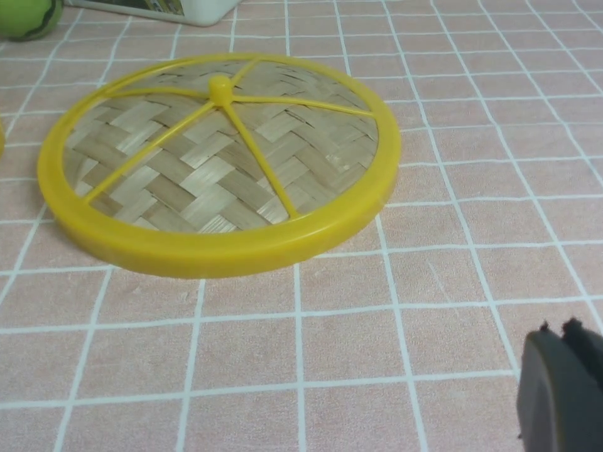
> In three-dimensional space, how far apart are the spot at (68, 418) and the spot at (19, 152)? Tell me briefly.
Approximately 219 millimetres.
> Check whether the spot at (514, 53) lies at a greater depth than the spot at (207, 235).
Yes
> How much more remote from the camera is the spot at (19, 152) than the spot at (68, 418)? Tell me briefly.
Around 148 millimetres, I think.
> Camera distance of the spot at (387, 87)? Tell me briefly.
442 millimetres from the camera.
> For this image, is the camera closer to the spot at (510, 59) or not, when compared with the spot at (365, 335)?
No
